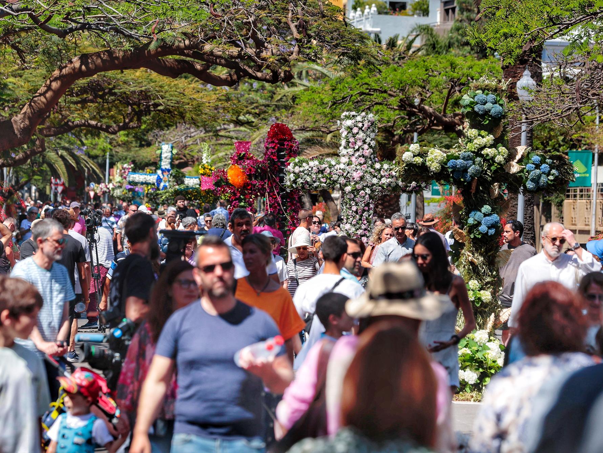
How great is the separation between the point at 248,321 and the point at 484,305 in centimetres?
1132

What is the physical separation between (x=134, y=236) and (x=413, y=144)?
9.53 meters

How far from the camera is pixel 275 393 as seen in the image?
7.42 metres

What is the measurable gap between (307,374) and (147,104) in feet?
124

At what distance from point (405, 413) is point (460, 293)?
20.2 feet

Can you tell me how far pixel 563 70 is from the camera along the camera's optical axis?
2675 cm

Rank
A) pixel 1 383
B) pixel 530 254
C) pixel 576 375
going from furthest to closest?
1. pixel 530 254
2. pixel 1 383
3. pixel 576 375

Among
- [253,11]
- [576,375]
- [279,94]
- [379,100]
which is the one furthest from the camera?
[279,94]

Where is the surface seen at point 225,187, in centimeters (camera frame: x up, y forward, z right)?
(77, 2932, -149)

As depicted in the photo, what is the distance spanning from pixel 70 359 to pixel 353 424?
14268 millimetres

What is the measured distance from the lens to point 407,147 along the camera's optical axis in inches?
772

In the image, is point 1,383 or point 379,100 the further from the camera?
point 379,100

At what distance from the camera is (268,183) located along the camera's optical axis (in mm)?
28596

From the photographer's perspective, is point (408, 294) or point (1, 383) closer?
point (408, 294)

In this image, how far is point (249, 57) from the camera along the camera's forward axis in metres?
25.6

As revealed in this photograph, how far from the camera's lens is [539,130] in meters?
50.0

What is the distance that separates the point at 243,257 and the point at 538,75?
2287cm

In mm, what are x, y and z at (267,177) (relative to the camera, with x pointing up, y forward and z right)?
(928, 28690, -649)

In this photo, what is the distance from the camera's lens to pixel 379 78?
4043cm

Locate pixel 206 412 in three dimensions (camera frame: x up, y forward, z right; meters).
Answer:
(-0.91, 7.37, -0.46)

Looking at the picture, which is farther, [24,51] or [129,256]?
[24,51]

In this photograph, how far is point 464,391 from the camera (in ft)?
51.2

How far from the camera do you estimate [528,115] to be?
84.4 ft
